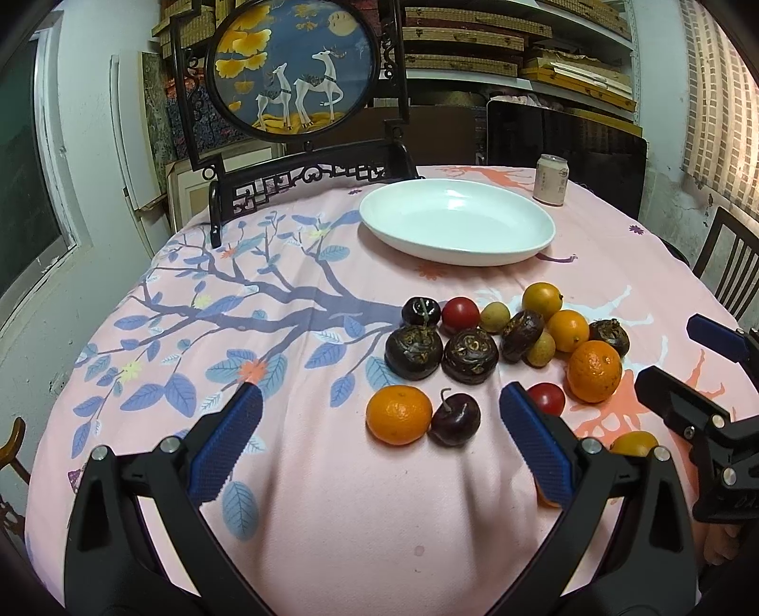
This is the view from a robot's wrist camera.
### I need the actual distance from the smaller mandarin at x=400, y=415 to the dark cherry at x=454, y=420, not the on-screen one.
~3.1 cm

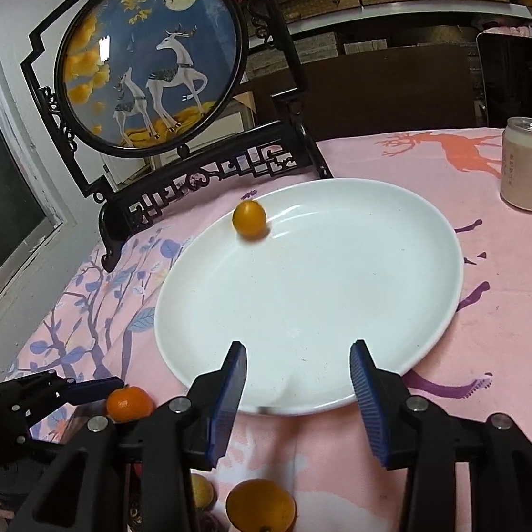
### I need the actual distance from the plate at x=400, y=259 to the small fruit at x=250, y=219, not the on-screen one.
~15.7 cm

